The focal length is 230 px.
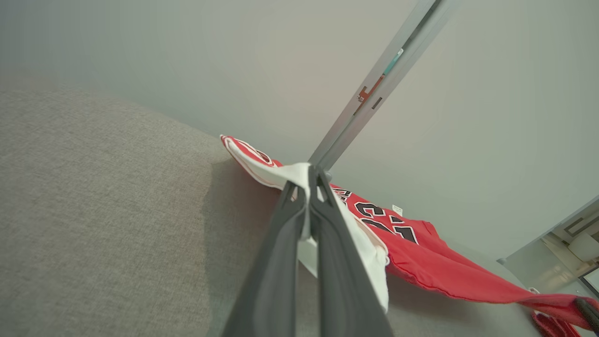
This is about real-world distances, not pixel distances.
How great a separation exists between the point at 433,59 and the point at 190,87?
0.60 m

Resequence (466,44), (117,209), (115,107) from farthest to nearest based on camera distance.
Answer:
(466,44) → (115,107) → (117,209)

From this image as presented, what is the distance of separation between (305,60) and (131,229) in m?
0.49

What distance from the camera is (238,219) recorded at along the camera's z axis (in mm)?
220

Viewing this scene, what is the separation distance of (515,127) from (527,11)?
1.027 feet

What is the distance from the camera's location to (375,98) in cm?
59.0

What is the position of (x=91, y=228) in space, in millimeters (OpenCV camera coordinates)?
(-144, 47, 151)

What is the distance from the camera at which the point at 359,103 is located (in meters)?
0.60

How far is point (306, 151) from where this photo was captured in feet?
2.20

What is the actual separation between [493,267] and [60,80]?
0.86m

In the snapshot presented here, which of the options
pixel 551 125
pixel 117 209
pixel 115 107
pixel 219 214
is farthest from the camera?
pixel 551 125

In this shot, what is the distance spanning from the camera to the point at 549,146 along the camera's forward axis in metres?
0.69

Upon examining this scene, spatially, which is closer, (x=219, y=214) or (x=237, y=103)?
(x=219, y=214)

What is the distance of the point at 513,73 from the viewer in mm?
567

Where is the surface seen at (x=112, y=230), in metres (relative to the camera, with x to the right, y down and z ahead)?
(-0.133, 0.051, 0.157)

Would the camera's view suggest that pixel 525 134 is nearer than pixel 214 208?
No

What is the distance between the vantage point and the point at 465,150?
26.90 inches

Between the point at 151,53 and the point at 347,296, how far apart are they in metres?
0.65

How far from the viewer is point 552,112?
2.056ft

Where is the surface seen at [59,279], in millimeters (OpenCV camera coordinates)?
(-139, 69, 122)

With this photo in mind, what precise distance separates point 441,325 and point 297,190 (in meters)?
0.28

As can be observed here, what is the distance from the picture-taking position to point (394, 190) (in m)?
0.75
